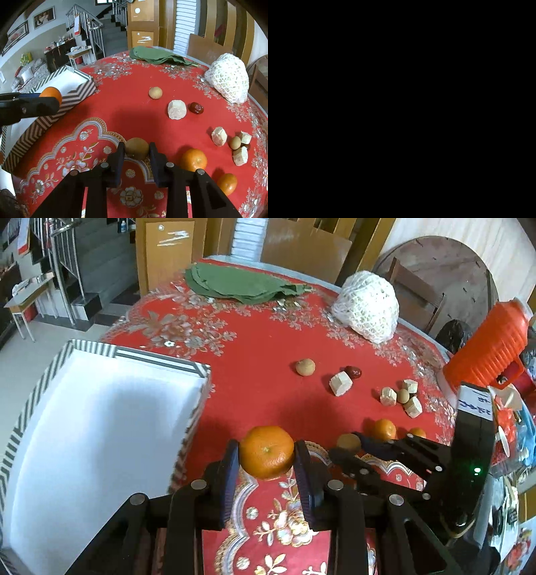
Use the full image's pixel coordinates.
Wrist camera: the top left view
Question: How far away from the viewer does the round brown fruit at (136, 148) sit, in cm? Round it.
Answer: Around 11 cm.

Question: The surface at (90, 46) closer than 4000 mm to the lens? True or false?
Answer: true

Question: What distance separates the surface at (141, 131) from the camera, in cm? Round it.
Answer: Roughly 15 cm from the viewpoint.

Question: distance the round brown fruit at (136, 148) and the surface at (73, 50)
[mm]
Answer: Roughly 2958 mm.

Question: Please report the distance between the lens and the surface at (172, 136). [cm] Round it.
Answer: That's 14 cm.

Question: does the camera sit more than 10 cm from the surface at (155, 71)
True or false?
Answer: true

